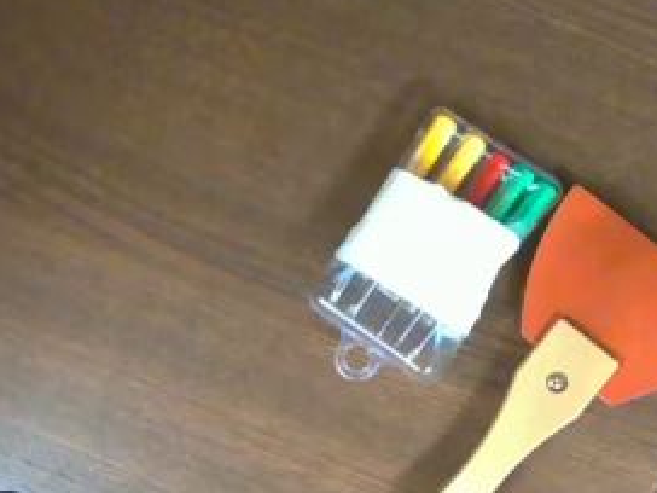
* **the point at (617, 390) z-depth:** 345 mm
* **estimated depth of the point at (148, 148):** 405 mm
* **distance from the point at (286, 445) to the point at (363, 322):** 71 mm
